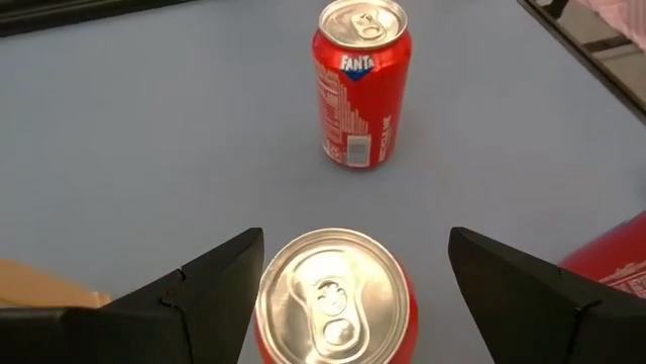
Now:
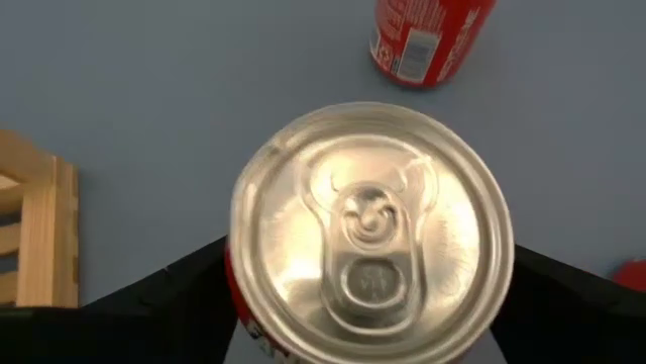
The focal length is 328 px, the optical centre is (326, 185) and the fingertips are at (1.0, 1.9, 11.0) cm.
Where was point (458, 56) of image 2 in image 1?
[388, 142]
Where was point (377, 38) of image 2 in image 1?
[326, 142]
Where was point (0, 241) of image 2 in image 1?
out of view
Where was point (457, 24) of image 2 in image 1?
[379, 128]
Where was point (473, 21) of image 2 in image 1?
[390, 121]
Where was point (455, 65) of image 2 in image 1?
[389, 148]
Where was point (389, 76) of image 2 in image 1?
[342, 165]
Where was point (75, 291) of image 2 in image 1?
out of view
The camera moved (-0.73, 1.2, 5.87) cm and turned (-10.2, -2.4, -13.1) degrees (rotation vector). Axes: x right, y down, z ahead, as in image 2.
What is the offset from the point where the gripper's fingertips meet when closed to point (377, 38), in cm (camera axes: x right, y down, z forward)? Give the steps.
In image 1: (326, 142)
Lens distortion: small
With the camera's turn undone = (326, 142) rotated by (10.2, 2.4, 13.1) degrees = (357, 84)
Shift in y = 84 - 38 = 46 px
Pixels from centre = 84 - 185 = -101 px
Depth = (focal length * move down - pixels from centre * move ahead) / shift = (328 * 1.2 - (-101) * 5.87) / 46 = (393.6 - (-592.87)) / 46 = 986.47 / 46 = 21.4 cm
Right of the camera = (x - centre x) * depth / focal length = (377 - 326) * 21.4 / 328 = 3.3 cm
Down from the camera = (y - centre y) * depth / focal length = (38 - 185) * 21.4 / 328 = -9.6 cm
From the fingertips = (right, down, depth) - fingertips = (3.3, -9.6, 21.4) - (1.0, 1.9, 11.0) = (2.3, -11.5, 10.4) cm
Would the fingertips close on that exact spot? no
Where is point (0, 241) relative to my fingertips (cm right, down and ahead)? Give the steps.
In image 1: out of view, so can't triangulate
Depth by eye ≈ 18.3 cm
Right of the camera ≈ -18.4 cm
Down from the camera ≈ 3.2 cm
From the fingertips = (right, down, depth) - fingertips = (-18.4, 3.2, 18.3) - (1.0, 1.9, 11.0) = (-19.4, 1.3, 7.3) cm
Would the fingertips close on that exact spot? no
